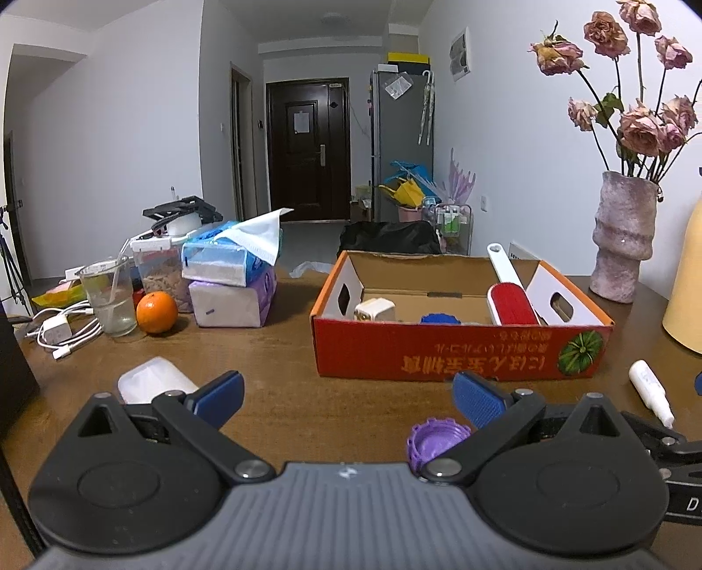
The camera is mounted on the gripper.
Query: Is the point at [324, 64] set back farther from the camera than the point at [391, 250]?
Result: Yes
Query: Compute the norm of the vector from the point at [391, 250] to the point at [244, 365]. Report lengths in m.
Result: 1.27 m
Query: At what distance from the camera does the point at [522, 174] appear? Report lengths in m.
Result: 1.29 m
